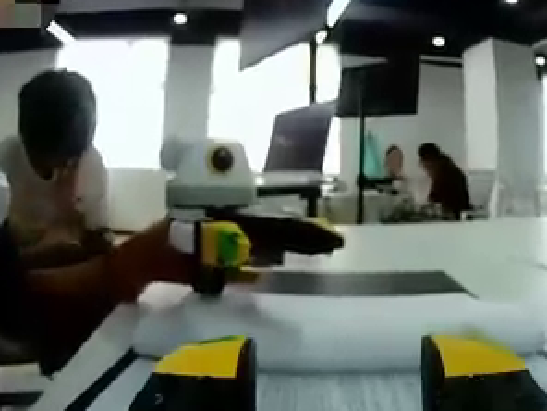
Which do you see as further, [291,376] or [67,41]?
[67,41]

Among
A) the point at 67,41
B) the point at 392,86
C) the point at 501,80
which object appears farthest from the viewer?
the point at 67,41

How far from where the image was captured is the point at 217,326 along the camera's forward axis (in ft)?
0.995

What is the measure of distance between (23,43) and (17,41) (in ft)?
0.363

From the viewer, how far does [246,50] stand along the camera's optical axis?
1.434m

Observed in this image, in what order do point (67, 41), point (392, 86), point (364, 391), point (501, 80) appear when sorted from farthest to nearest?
point (67, 41) → point (501, 80) → point (392, 86) → point (364, 391)

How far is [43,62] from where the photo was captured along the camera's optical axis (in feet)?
15.417

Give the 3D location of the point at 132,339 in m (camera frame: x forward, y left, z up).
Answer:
(0.316, 0.127, -0.119)

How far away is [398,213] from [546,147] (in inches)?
141.31

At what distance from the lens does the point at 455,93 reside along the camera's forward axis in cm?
490.0

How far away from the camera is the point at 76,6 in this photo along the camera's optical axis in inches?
160.71

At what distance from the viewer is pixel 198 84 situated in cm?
491.2

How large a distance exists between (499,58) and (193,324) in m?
4.949

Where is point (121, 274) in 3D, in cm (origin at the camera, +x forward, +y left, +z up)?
(40.8, 17.0, -7.9)

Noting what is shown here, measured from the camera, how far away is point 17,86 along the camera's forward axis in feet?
15.371

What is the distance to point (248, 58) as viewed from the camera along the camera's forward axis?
1.424 metres

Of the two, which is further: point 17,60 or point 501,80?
point 17,60

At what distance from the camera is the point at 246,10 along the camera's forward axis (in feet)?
4.759

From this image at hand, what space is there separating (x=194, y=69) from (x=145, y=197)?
177.9 centimetres

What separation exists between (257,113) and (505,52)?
10.710 ft

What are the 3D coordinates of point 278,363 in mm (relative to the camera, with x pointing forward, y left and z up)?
(266, 0, -113)

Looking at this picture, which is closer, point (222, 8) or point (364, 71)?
point (364, 71)

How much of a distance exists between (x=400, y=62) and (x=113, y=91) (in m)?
4.036
